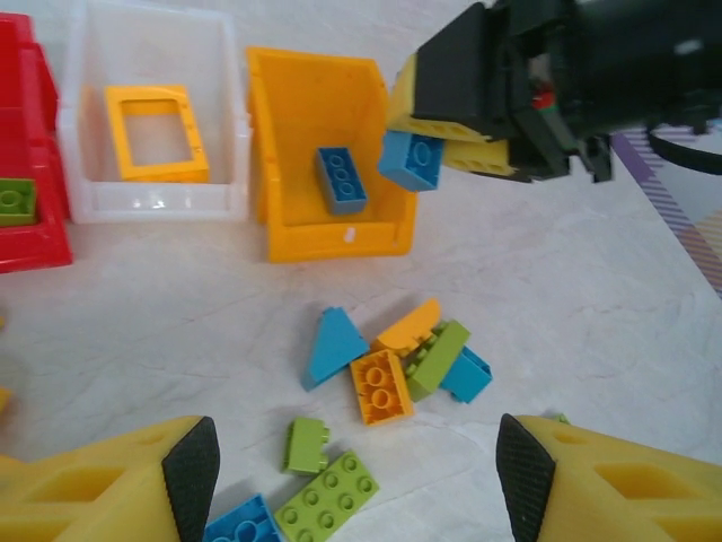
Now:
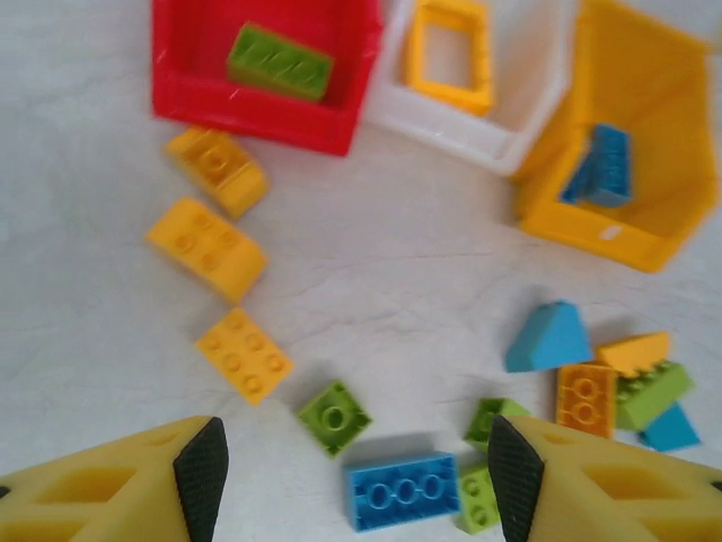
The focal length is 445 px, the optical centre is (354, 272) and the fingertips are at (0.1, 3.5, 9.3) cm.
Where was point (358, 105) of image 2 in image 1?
[58, 212]
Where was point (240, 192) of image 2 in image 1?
out of view
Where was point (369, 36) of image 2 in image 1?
[33, 150]
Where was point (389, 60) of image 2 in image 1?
[79, 162]
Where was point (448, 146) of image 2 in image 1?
[177, 216]
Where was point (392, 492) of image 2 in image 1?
out of view
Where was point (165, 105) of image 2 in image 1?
out of view
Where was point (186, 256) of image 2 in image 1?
out of view
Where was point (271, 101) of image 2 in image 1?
out of view
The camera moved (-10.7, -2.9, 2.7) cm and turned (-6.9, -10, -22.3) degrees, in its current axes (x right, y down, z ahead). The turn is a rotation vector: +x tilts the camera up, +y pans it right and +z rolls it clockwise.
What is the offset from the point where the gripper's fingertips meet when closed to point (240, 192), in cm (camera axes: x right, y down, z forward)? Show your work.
Same point in image 1: out of view, so can't triangulate
Depth by eye: about 26.8 cm
Right of the camera = (x - centre x) * depth / focal length = (240 - 354) * 26.8 / 445 = -6.9 cm
Down from the camera = (y - centre y) * depth / focal length = (192 - 272) * 26.8 / 445 = -4.8 cm
From the fingertips = (right, down, depth) - fingertips = (-6.9, -4.8, 26.8) - (0.1, 3.5, 9.3) = (-7.0, -8.3, 17.5) cm
Is that point where the fingertips would close? no
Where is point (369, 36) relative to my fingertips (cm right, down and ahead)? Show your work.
Same point in image 1: (33, 150)
Lens distortion: small
With the camera's turn undone = (33, 150) rotated by (6.9, 10, 22.3) degrees = (198, 10)
Parallax in x = 198 - 369 = -171 px
Pixels from centre = 198 - 354 = -156 px
Depth = (focal length * move right - pixels from centre * move ahead) / parallax = (445 * (-10.7) - (-156) * 2.7) / (-171) = (-4761.5 - (-421.2)) / (-171) = -4340.3 / (-171) = 25.4 cm
Right of the camera = (x - centre x) * depth / focal length = (369 - 354) * 25.4 / 445 = 0.9 cm
Down from the camera = (y - centre y) * depth / focal length = (36 - 272) * 25.4 / 445 = -13.5 cm
From the fingertips = (right, down, depth) - fingertips = (0.9, -13.5, 25.4) - (0.1, 3.5, 9.3) = (0.8, -17.0, 16.1) cm
Is that point where the fingertips would close? no
